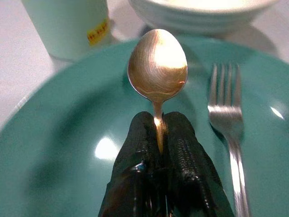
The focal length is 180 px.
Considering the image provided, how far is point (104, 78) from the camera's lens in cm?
14.3

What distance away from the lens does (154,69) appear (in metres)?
0.119

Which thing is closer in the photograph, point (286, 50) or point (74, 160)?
point (74, 160)

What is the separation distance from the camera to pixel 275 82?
0.432 feet

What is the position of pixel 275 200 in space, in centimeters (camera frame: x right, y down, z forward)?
(7.5, 5.2, 10.4)

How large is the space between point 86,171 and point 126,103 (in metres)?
0.056

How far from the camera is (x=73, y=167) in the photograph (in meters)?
0.116

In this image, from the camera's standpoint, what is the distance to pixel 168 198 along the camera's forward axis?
65 mm

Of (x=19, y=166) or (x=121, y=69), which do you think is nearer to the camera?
(x=19, y=166)

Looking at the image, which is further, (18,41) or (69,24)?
(18,41)

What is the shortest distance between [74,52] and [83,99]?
0.217ft

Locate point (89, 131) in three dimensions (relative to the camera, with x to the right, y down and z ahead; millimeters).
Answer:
(-38, 17, 130)

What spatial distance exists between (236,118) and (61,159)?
0.408ft

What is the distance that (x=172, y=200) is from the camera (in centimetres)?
6.3

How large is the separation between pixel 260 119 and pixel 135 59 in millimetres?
99

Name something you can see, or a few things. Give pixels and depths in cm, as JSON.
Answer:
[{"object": "fork", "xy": [224, 105], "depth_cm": 13.6}, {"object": "spoon", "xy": [158, 68], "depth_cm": 12.0}]

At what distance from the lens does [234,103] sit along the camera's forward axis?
0.136m

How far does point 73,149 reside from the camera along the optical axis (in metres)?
0.122
